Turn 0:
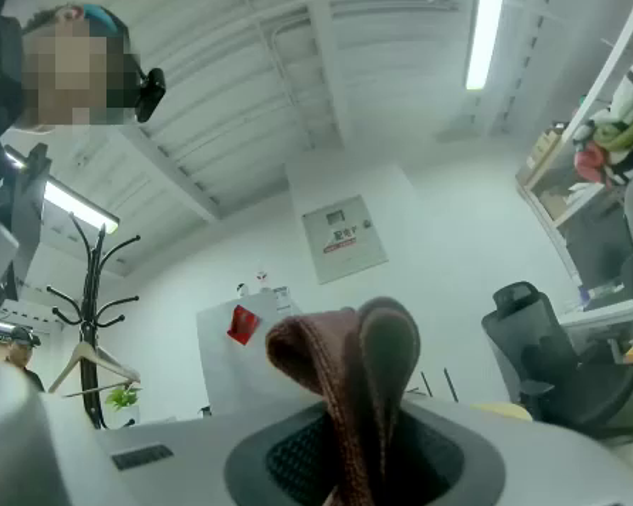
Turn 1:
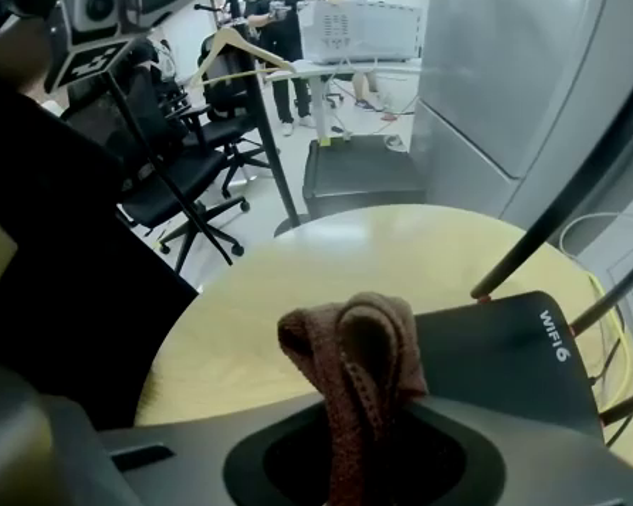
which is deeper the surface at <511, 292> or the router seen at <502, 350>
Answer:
surface at <511, 292>
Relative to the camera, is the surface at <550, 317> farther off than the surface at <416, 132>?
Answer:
No
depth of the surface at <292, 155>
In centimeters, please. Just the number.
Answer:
184.5
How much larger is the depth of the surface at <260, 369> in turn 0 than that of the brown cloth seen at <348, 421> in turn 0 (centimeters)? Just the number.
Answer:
82.9
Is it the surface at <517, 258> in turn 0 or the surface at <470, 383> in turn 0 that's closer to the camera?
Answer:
surface at <470, 383> in turn 0
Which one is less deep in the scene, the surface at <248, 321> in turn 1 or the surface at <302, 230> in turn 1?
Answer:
surface at <248, 321> in turn 1
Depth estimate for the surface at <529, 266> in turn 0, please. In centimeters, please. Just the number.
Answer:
112.0
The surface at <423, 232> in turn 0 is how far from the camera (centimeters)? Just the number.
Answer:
127.7
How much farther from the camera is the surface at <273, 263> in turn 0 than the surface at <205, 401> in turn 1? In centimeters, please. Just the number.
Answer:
160.7
